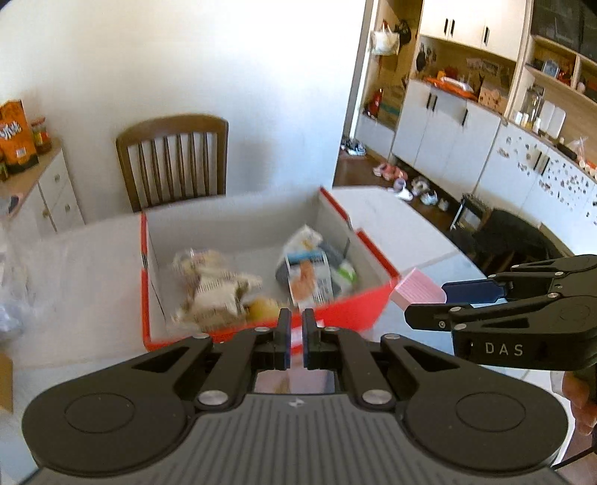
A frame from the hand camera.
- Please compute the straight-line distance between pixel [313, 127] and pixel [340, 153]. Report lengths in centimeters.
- Approximately 161.3 cm.
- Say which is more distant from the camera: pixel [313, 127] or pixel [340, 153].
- Pixel [340, 153] is the farther one.
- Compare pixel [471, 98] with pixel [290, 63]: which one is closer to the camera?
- Pretty sure it's pixel [290, 63].
